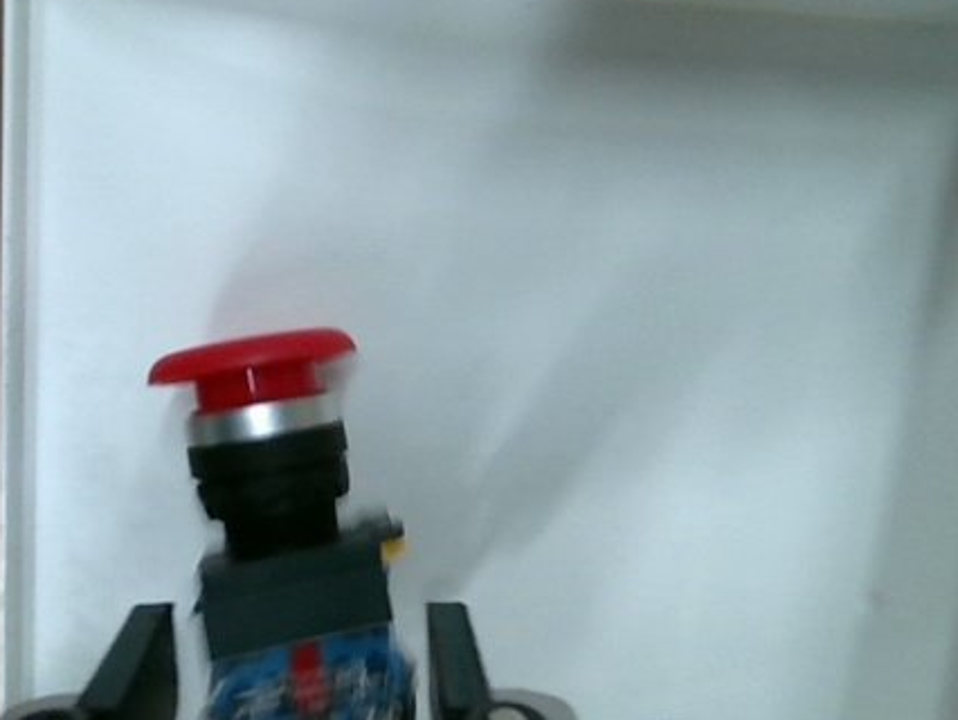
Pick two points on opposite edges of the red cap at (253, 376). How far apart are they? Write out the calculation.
Physical size ≈ 1.1 cm
Endpoints: (247, 339), (258, 401)
Size in the image = √((258 - 247)² + (401 - 339)²) = 63 px
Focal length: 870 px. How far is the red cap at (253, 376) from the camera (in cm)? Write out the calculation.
Distance from the camera = focal length × physical size / size in the image = 870 × 1.1 / 63 = 15.2 cm
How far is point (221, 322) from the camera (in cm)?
18.1
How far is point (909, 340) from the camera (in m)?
0.189
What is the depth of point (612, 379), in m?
0.186
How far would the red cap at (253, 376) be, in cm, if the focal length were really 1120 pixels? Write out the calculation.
Distance from the camera = focal length × physical size / size in the image = 1120 × 1.1 / 63 = 19.6 cm
